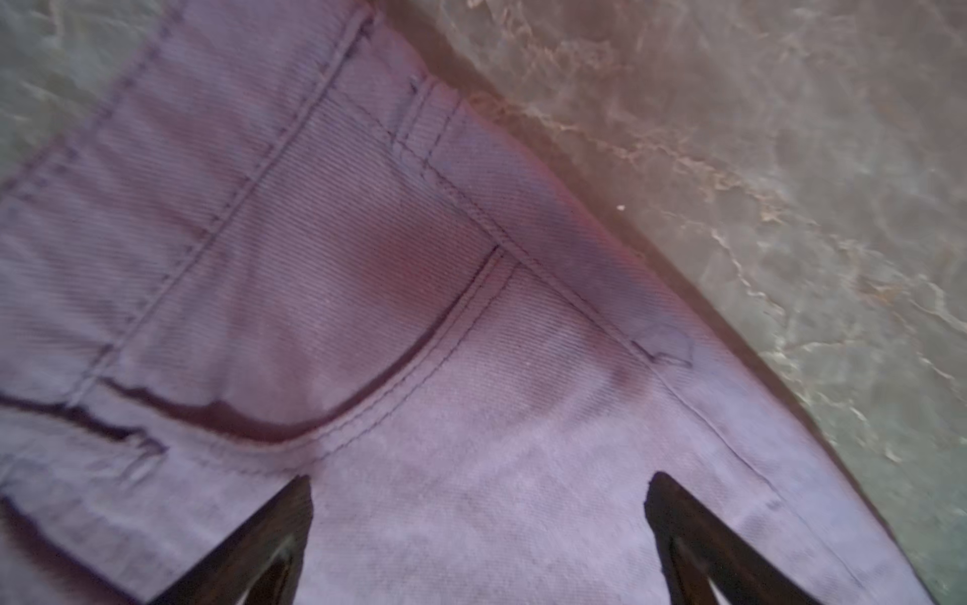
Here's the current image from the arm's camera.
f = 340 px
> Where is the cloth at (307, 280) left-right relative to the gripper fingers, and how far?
0.054 m left
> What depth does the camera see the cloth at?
0.106 m
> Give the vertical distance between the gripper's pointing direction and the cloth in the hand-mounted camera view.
0.045 m up
